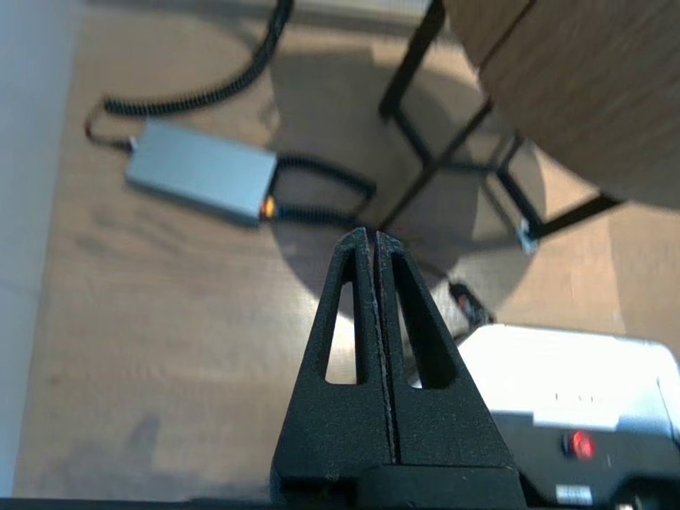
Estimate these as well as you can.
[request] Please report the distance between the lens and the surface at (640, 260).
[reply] approx. 0.820 metres
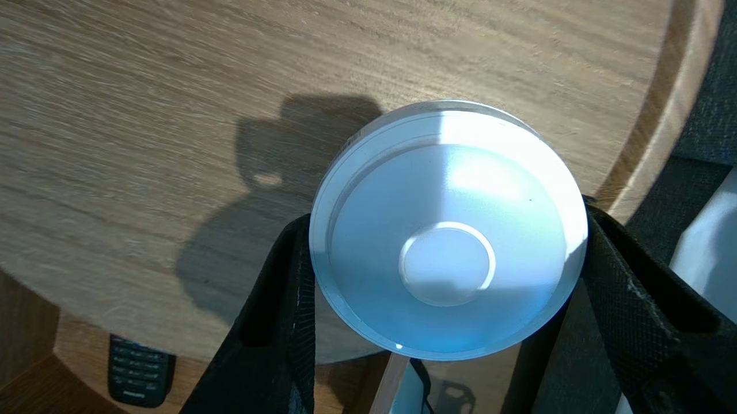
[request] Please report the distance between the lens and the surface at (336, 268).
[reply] approx. 0.093 metres
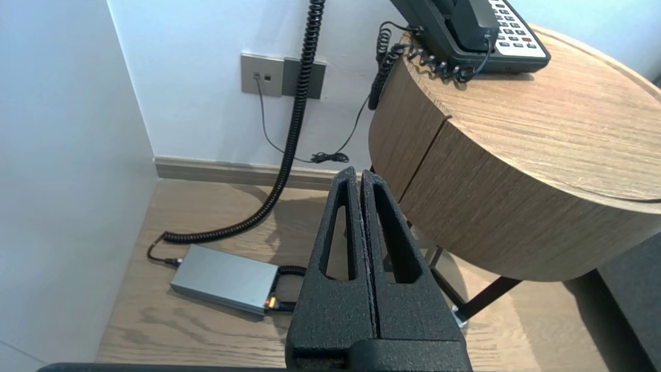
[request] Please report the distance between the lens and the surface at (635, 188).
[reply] approx. 0.309 metres
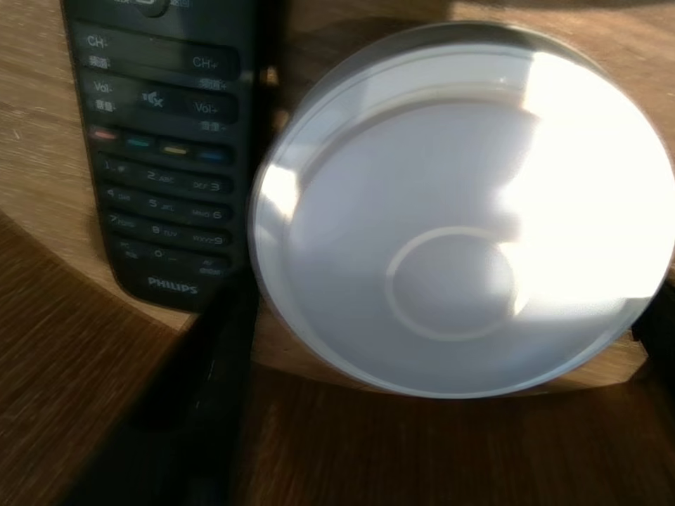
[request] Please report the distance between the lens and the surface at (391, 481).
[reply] approx. 0.160 metres
